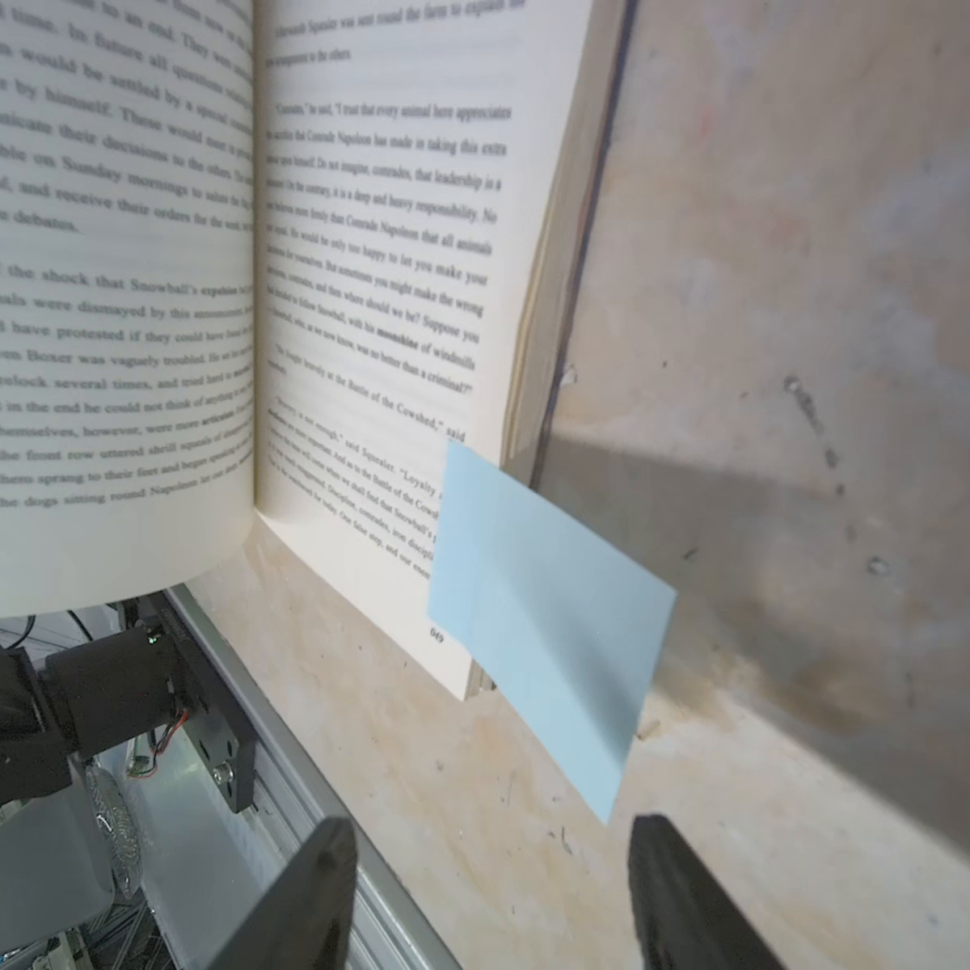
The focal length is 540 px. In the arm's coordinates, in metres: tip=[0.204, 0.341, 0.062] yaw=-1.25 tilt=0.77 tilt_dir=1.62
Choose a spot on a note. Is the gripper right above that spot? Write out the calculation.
Note: at (549, 613)
Going straight down, the gripper lands at: (576, 746)
Error right in the image ≈ -0.010 m
Error up in the image ≈ 0.023 m
Image right, in the arm's axes = (cos(yaw), sin(yaw)) = (cos(-1.25), sin(-1.25)) = (0.315, -0.949)
Image up, in the arm's axes = (-sin(yaw), cos(yaw)) = (0.949, 0.315)
Move = error right · image right + error up · image up = -0.010 · (0.315, -0.949) + 0.023 · (0.949, 0.315) = (0.019, 0.017) m
Goal = tip + move = (0.204, 0.341) + (0.019, 0.017) = (0.223, 0.358) m
Length of the move = √(0.019² + 0.017²) = 0.025 m
Lined up (within 0.02 m)? 0.025 ≥ 0.02, so no
